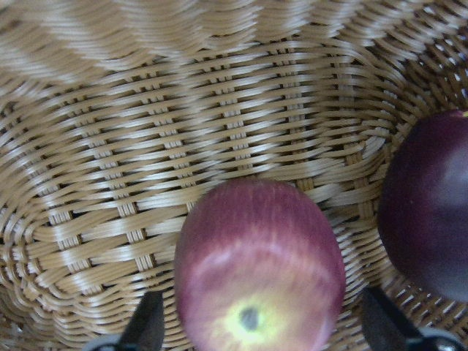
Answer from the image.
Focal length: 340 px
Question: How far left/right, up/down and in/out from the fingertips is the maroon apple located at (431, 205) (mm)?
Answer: Right: 66 mm, then up: 49 mm, then back: 21 mm.

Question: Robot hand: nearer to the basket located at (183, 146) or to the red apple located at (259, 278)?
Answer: The red apple.

